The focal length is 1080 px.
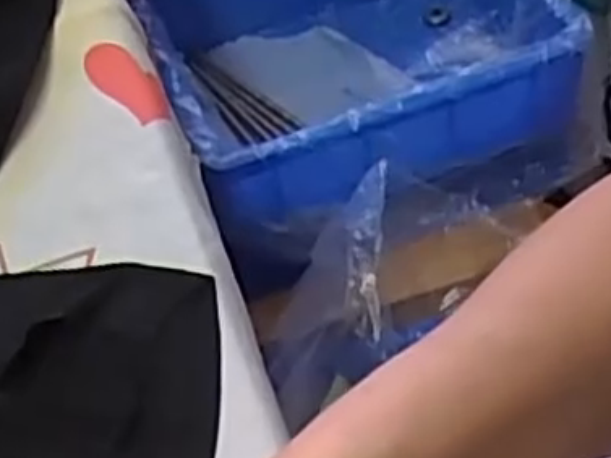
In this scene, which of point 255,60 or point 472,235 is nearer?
point 472,235

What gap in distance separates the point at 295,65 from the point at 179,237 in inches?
36.47

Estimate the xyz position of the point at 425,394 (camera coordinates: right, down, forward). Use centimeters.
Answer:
(2.9, 4.0, 25.9)

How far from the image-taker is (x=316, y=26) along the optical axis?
4.129 feet

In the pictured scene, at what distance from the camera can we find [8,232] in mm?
377

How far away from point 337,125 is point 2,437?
2.371ft

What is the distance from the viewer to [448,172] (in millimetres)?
1082

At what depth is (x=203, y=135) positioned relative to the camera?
1026mm

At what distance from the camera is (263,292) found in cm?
113.6

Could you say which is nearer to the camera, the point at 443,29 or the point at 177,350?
the point at 177,350

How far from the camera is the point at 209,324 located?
1.125ft

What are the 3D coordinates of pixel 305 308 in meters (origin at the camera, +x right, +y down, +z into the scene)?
(0.001, 0.076, 1.042)

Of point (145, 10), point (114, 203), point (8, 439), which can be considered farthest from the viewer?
point (145, 10)

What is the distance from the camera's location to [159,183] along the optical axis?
38.1 centimetres

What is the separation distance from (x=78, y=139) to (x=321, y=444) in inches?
7.67

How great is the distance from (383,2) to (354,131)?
31.1cm

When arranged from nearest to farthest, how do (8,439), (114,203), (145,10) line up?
(8,439)
(114,203)
(145,10)

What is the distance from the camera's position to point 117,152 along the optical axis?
0.39 metres

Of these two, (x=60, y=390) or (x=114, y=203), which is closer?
(x=60, y=390)

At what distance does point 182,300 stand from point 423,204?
2.472 ft

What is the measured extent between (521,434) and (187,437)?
9.9 cm

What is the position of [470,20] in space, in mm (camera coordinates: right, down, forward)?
(189, -240, 1228)

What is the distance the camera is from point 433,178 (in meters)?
1.08
